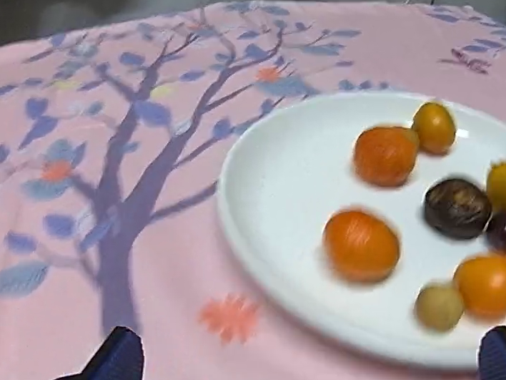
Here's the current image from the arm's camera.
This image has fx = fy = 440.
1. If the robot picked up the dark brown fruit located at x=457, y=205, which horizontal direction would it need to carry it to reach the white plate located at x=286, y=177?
left
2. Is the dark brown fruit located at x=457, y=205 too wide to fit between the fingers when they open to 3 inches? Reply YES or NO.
NO.
